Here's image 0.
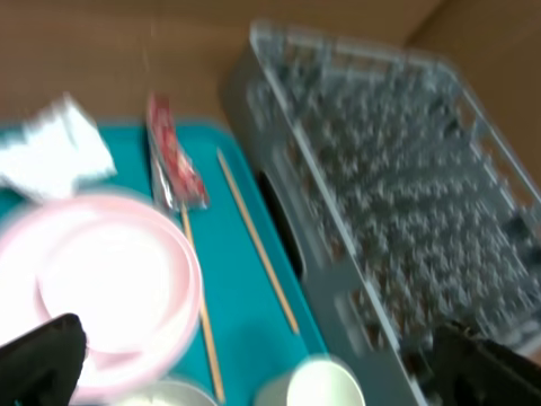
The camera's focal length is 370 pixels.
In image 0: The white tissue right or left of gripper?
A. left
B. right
A
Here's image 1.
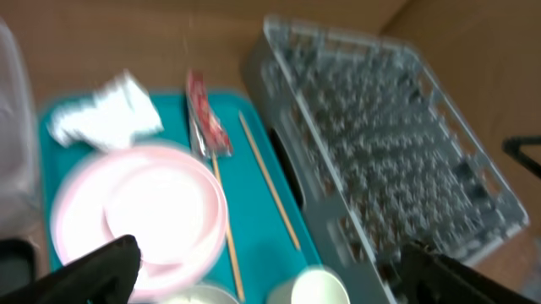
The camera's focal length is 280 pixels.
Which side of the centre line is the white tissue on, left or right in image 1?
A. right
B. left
B
